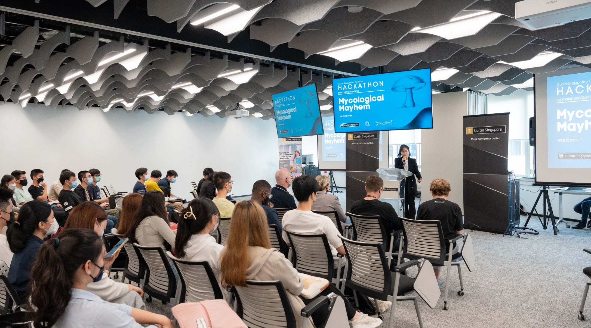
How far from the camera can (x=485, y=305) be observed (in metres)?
3.72

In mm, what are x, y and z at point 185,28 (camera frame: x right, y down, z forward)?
(-1466, -1811, 4879)

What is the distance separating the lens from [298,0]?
12.7 ft

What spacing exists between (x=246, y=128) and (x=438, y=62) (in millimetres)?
10159

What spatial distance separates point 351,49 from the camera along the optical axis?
5.49 metres

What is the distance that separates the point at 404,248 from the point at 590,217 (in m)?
5.84

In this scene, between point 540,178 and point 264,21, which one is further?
point 540,178

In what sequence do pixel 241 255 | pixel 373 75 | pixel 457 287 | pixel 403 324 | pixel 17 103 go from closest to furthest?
pixel 241 255
pixel 403 324
pixel 457 287
pixel 373 75
pixel 17 103

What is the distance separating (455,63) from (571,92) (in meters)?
1.86

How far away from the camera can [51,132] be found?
36.0 feet

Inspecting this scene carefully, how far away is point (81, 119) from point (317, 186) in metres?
10.8

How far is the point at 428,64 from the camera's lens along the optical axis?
6.91 metres

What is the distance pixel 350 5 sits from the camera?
3674mm

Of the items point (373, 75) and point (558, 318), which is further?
point (373, 75)

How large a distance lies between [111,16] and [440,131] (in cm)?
742

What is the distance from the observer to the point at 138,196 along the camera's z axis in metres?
3.59

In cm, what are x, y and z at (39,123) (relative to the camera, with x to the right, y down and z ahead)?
(-760, -121, 1080)

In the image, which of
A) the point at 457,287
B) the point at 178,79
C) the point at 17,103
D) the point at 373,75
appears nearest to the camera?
the point at 457,287

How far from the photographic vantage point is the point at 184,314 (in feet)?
5.35

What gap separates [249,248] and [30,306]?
1.03 meters

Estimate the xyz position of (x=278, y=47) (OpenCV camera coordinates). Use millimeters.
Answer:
(-285, -1933, 6020)

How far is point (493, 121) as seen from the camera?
7.16 metres

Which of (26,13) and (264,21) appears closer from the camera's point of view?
(26,13)
